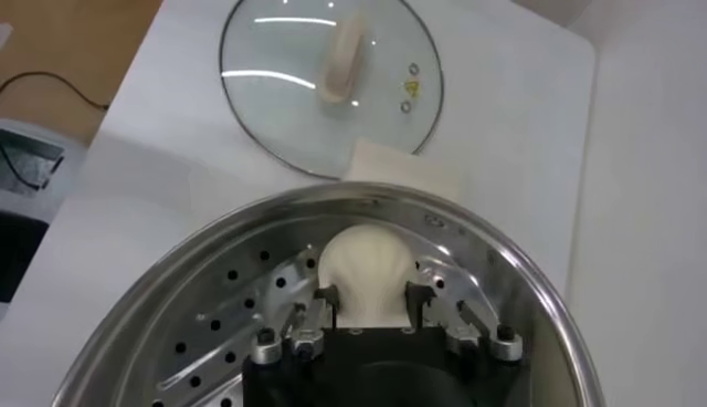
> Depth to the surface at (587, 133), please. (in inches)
Approximately 21.0 in.
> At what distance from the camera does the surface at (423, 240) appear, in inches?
11.1 in.
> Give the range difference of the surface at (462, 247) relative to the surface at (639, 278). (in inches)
-6.1 in, approximately.
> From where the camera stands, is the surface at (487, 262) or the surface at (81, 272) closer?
The surface at (487, 262) sits closer.
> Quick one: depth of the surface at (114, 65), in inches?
Somewhere near 42.6 in.
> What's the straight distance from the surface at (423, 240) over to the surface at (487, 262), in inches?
Estimated: 2.1 in.
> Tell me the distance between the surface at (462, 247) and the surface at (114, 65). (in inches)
Approximately 48.8 in.
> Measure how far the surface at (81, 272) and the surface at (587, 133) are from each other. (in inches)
Straight line: 26.1 in.
